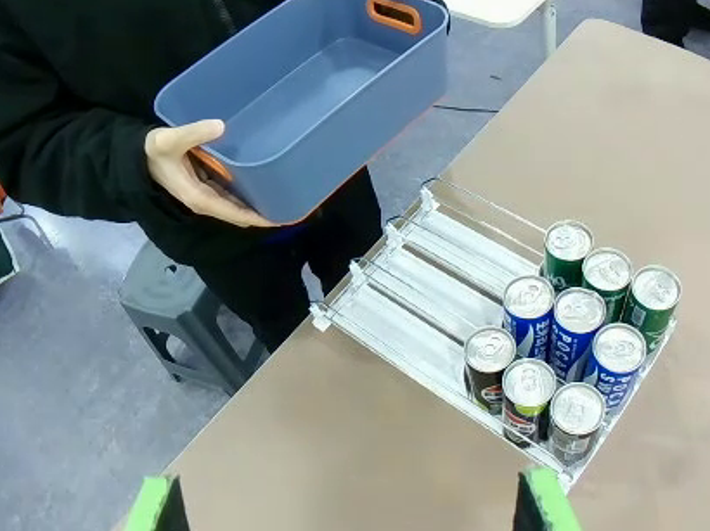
> For this image, determine the depth of the dispenser near (393, 277). Measure in centimeters.
81.0 centimeters.
> So how far away from us is the surface at (445, 99) in this picture? Measure in centimeters.
228.3 centimeters.
> In this image, which is closer: the surface at (475, 144) or the surface at (71, 201)?
The surface at (71, 201).
> Does the surface at (9, 526) lie farther from the camera than the surface at (638, 38)?
Yes.
> Depth reading at the surface at (258, 255)? Measure in centimeters.
93.2 centimeters.
> Find the real distance, not the image one, between the dispenser near (393, 277) and the surface at (638, 38). Measure in centimeters.
64.3 centimeters.
